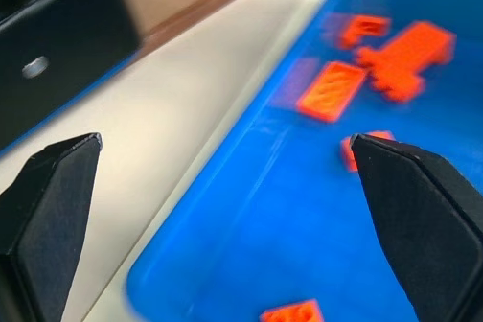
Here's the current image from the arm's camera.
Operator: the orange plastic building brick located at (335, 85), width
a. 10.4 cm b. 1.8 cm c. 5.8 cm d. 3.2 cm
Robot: d
